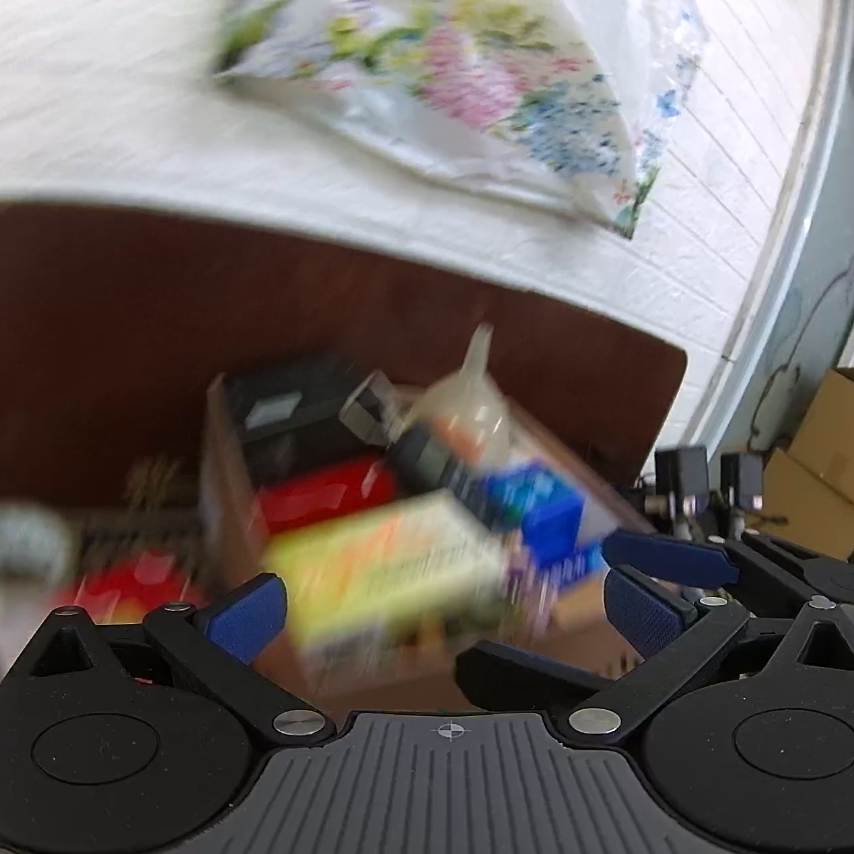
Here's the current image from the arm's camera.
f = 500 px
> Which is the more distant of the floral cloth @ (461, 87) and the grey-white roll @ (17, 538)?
The floral cloth is farther.
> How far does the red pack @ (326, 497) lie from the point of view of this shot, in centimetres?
About 29.6 cm from the camera.
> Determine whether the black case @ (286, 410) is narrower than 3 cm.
nope
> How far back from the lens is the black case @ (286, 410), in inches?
The depth is 11.7 in.
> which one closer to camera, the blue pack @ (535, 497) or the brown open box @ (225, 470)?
That's the brown open box.
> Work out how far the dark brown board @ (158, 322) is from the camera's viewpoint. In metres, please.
It's roughly 0.314 m from the lens.
